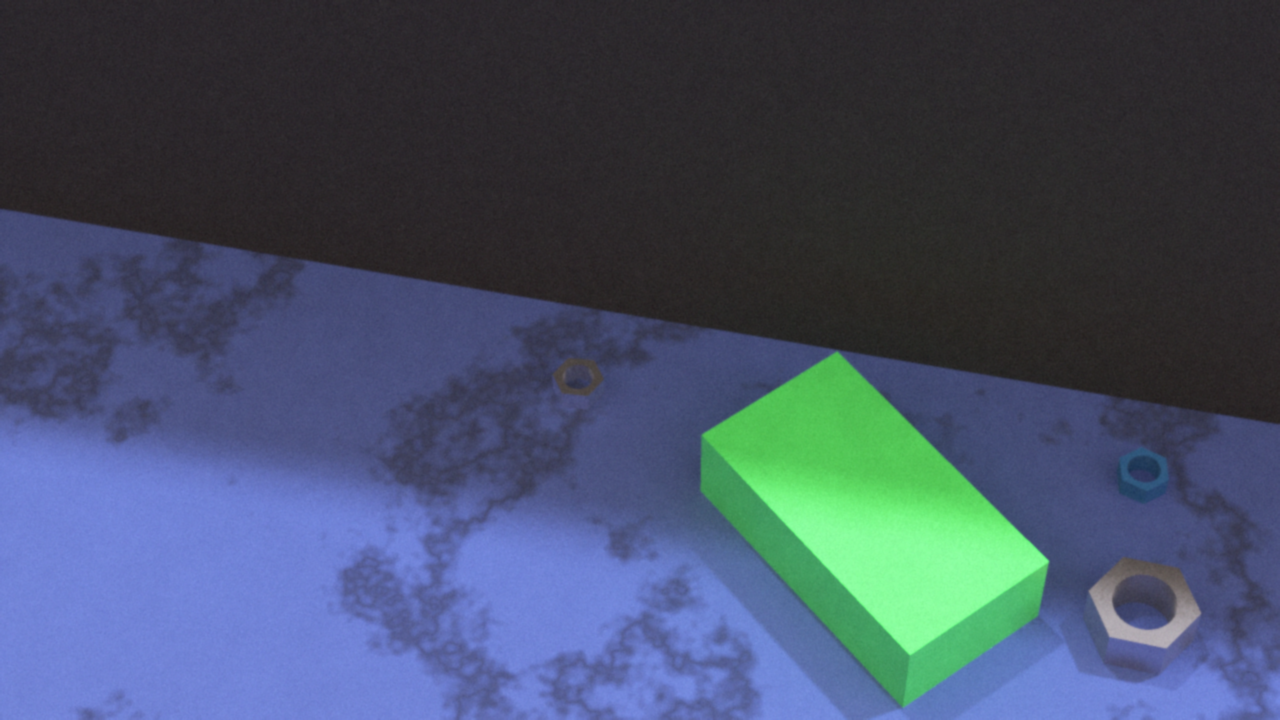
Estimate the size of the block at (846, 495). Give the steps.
Real span ≈ 6.8 cm
Opposite edges: (758, 401), (988, 648)
Span in the image = sqrt((988 - 758)^2 + (648 - 401)^2) = 338 px
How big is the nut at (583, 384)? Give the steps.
Real span ≈ 1.1 cm
Opposite edges: (553, 384), (603, 384)
Span in the image = 603 - 553 = 50 px
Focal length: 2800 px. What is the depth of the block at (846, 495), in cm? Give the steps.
Distance from the camera = focal length * real span / span in the image = 2800 * 6.8 / 338 = 56.3 cm
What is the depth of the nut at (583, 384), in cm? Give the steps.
Distance from the camera = focal length * real span / span in the image = 2800 * 1.1 / 50 = 61.6 cm
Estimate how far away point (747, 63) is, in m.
0.54
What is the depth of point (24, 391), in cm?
59.7
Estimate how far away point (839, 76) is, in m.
0.54
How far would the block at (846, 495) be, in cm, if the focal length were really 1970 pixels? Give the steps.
Distance from the camera = focal length * real span / span in the image = 1970 * 6.8 / 338 = 39.6 cm
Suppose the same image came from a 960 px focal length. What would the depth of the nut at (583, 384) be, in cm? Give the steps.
Distance from the camera = focal length * real span / span in the image = 960 * 1.1 / 50 = 21.1 cm
